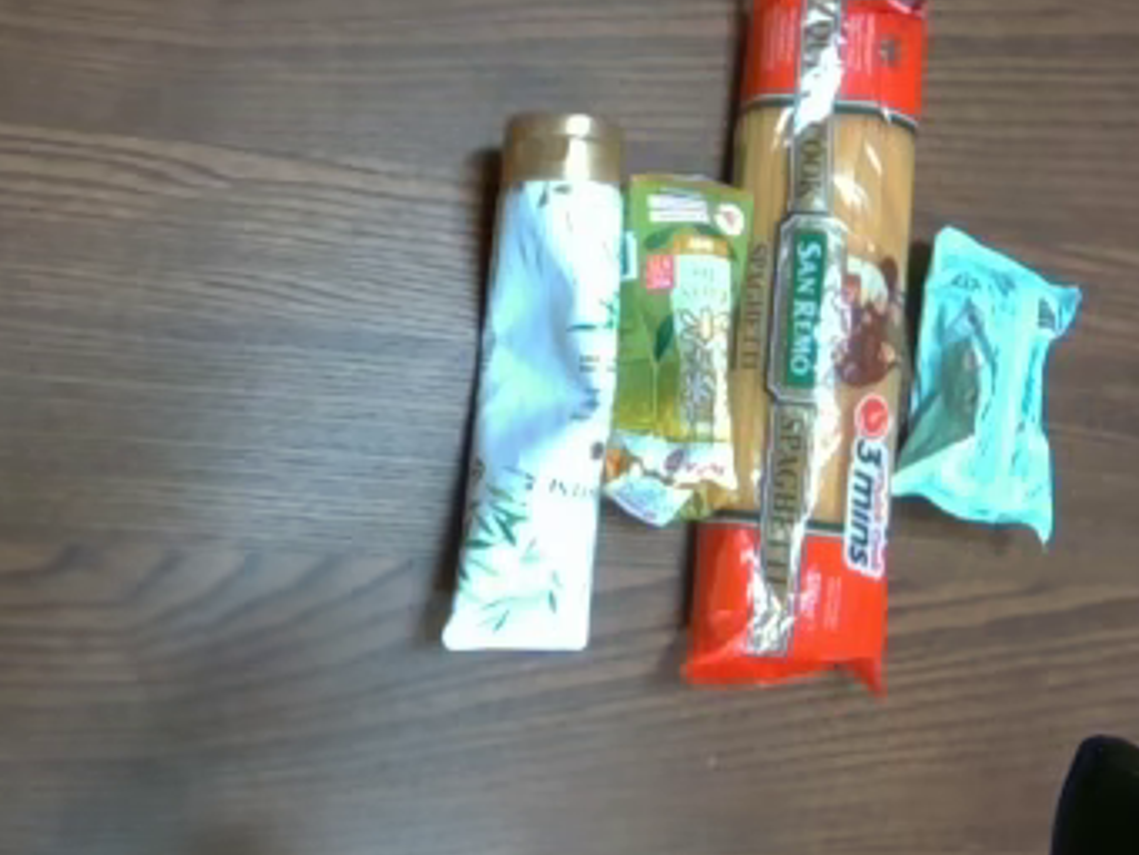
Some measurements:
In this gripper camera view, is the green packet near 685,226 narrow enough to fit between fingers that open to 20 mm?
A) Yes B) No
B) No
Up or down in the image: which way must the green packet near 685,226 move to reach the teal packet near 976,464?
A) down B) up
A) down
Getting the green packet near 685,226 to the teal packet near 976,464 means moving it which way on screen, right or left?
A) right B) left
A) right
